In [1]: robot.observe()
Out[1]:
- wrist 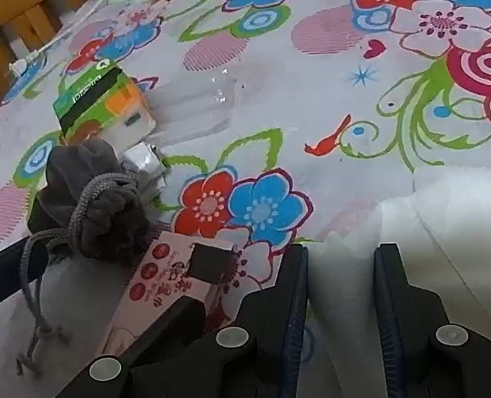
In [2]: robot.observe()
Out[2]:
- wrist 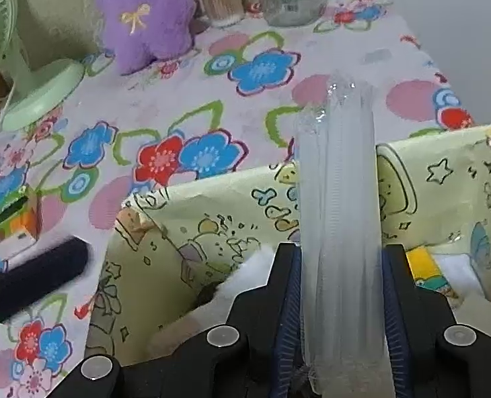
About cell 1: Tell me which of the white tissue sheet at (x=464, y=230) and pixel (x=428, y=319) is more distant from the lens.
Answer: white tissue sheet at (x=464, y=230)
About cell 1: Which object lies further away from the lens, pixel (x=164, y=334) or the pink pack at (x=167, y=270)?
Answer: pink pack at (x=167, y=270)
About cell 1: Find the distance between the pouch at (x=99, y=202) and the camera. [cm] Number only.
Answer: 17.2
